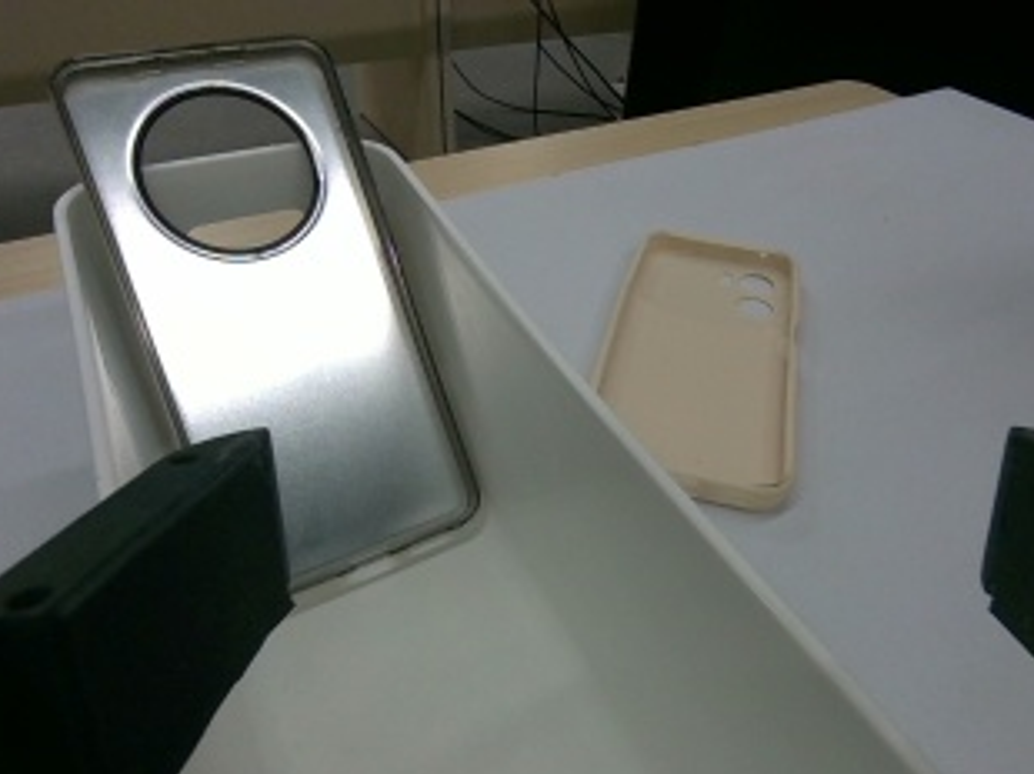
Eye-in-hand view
How long is it, the silver phone case seen at column 278, row 331? 166 mm.
